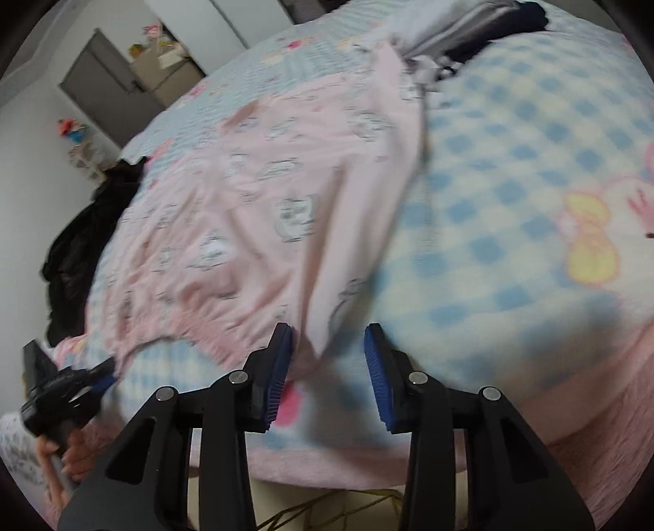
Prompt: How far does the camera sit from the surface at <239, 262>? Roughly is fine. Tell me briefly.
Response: The camera is separated from the surface at <239, 262> by 7 inches.

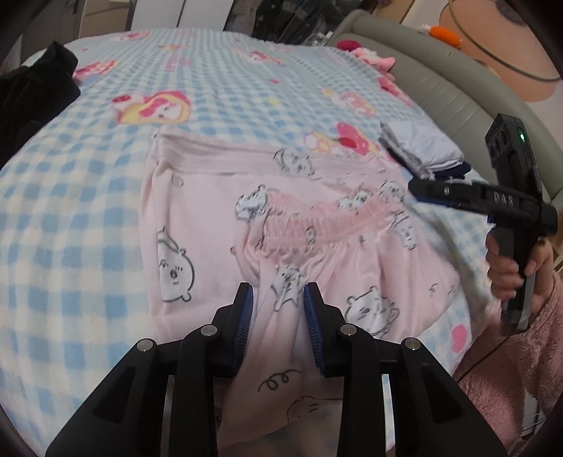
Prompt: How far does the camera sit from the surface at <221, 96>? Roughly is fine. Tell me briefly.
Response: The camera is separated from the surface at <221, 96> by 11 inches.

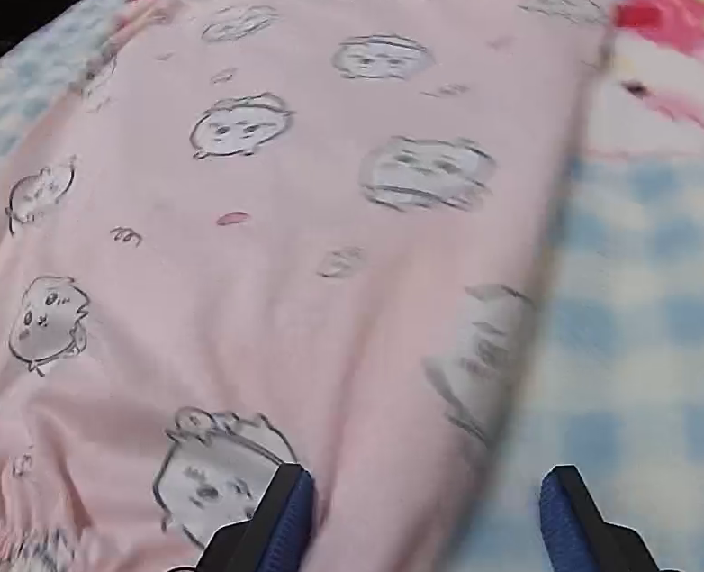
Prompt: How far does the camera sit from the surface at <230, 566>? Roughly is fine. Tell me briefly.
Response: The camera is separated from the surface at <230, 566> by 3 inches.

